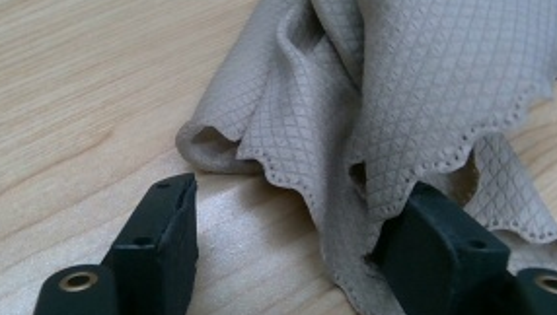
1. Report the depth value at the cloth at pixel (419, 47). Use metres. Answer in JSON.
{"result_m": 0.086}
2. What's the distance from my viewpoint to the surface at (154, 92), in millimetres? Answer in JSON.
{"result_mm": 137}
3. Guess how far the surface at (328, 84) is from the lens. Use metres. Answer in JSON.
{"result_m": 0.104}
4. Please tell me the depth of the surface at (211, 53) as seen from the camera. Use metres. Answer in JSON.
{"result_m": 0.150}
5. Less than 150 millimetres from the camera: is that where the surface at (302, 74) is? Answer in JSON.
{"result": true}
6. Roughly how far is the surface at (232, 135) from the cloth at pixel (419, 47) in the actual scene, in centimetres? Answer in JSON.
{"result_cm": 4.3}
